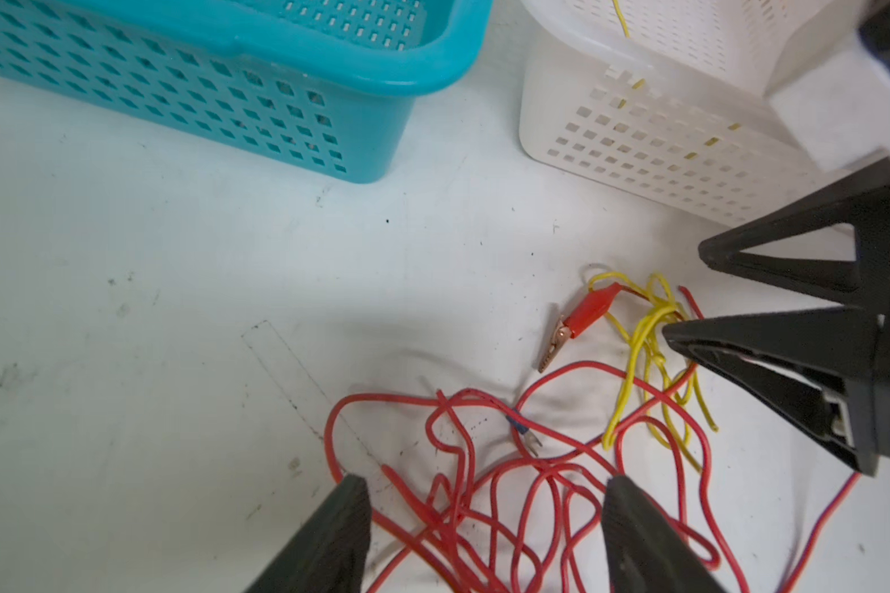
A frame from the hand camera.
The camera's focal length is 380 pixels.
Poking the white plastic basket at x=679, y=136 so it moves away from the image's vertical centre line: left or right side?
Left
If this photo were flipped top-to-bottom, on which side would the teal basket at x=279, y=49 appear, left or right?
Left
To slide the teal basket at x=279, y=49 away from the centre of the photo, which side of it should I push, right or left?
Right
